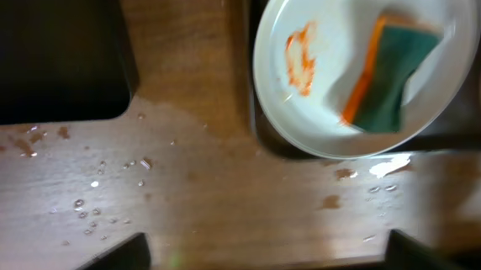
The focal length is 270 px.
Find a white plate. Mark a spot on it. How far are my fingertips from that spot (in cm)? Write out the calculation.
Where the fingertips would meet: pixel (267, 246), depth ≈ 9.5 cm
White plate: pixel (303, 118), depth ≈ 27.0 cm
Forward = object depth - fingertip depth = 27.0 - 9.5 = 17.5 cm
Right of the fingertips ≈ 3.4 cm
Down from the fingertips ≈ -6.5 cm
Distance = √(forward² + right² + down²) = √(17.5² + 3.4² + (-6.5)²) = 19.0 cm
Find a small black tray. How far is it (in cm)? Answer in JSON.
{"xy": [460, 131], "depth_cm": 29.3}
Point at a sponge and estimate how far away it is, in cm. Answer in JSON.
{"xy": [404, 40], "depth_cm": 21.0}
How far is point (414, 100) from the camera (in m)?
0.269
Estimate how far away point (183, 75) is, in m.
0.247
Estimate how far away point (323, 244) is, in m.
0.363
